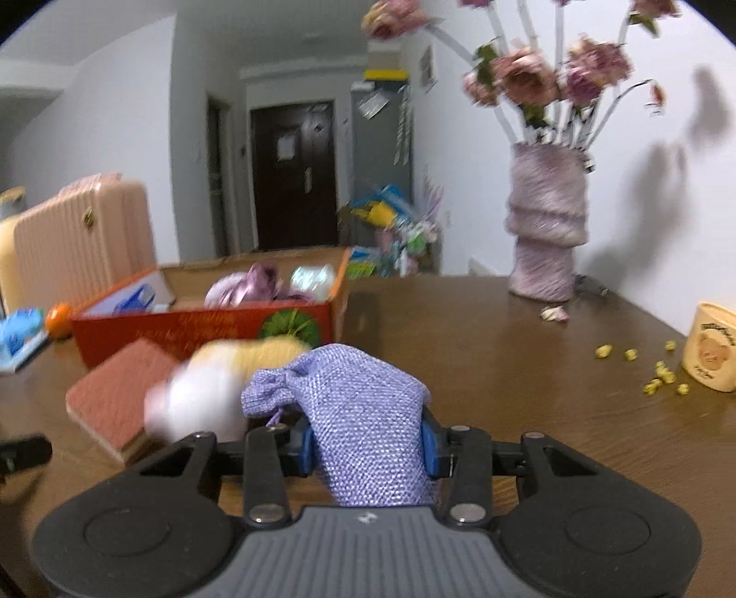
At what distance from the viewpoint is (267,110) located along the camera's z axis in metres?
3.821

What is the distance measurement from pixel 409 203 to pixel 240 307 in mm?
2812

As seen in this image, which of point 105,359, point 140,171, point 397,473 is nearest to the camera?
point 397,473

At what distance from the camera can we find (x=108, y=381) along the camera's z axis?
0.669 feet

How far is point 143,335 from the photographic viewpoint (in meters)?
0.294

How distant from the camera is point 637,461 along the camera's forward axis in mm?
179

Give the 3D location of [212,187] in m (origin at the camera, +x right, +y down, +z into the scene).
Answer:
(-1.725, -1.583, 3.246)

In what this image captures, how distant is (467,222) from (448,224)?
1.037 ft

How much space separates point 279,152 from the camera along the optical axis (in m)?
4.111

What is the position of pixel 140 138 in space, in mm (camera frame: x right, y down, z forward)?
(-1894, -1597, 2016)

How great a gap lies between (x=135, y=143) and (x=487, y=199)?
2.750 metres

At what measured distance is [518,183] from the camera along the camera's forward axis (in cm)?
44.3

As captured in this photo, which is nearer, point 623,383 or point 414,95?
point 623,383

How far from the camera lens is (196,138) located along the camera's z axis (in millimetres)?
2576

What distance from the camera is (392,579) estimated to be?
0.133ft

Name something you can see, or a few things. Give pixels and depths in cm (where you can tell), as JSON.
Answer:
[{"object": "cream cup", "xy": [710, 352]}, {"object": "lilac woven drawstring pouch", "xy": [359, 409], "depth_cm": 11.8}]

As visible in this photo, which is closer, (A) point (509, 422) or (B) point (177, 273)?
(A) point (509, 422)

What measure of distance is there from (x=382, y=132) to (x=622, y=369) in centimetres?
291.0
